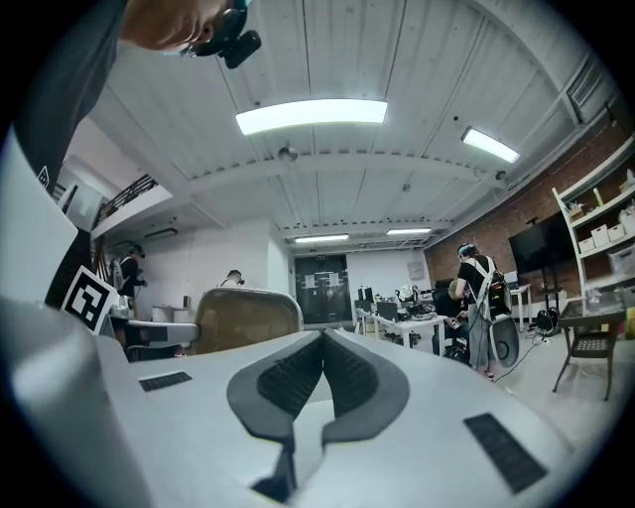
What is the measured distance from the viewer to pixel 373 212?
3.34 m

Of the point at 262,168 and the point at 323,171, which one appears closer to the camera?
the point at 262,168

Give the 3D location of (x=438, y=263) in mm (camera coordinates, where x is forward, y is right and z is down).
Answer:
(4470, 4117, 224)

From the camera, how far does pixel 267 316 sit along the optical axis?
0.23 meters

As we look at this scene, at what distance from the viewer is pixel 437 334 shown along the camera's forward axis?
1.50 m

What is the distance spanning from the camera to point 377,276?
15.750 ft

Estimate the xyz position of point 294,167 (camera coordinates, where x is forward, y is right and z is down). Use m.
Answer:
(1.802, -0.338, -1.184)

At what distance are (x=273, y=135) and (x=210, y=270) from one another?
9.392 ft

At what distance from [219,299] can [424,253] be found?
6.18 meters

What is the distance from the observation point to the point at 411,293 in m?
3.04

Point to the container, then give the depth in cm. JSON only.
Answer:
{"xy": [244, 319], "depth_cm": 22.5}

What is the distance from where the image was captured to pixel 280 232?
12.695 feet

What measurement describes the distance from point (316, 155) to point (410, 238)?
4.08 metres

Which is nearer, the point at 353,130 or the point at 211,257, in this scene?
the point at 353,130

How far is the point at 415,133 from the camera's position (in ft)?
4.68

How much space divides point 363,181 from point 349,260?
298.5 centimetres

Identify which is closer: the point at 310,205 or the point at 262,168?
the point at 262,168

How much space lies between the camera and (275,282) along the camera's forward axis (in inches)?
125.48
